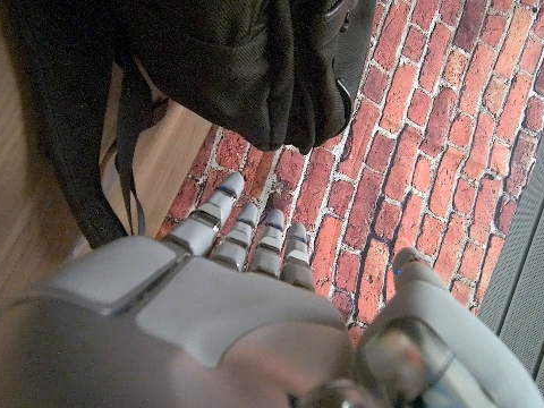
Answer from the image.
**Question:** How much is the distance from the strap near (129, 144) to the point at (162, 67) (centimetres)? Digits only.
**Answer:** 8.6

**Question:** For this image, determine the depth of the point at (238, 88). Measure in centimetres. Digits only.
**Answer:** 16.8

